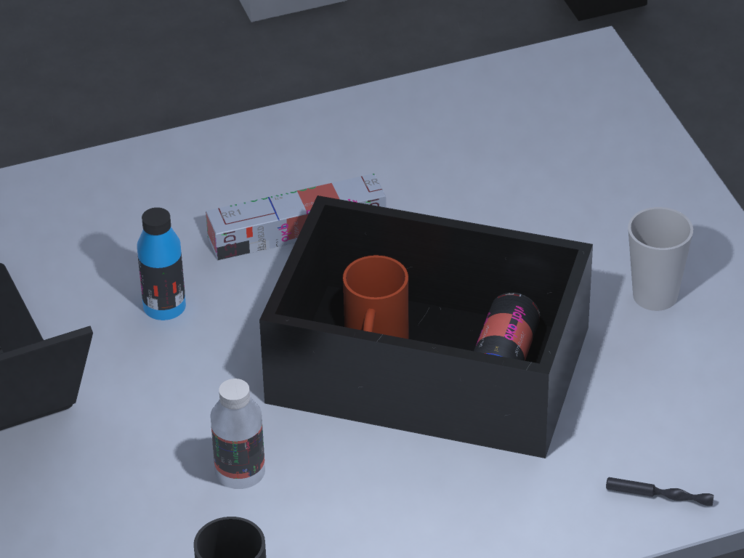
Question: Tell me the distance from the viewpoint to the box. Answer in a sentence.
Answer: The box sits about 2.84 m away.

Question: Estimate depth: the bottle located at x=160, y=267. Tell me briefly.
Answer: Estimated at 2.73 m.

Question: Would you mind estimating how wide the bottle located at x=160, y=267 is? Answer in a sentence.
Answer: I'd estimate 0.05 m.

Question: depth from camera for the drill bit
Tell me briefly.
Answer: Estimated at 2.57 m.

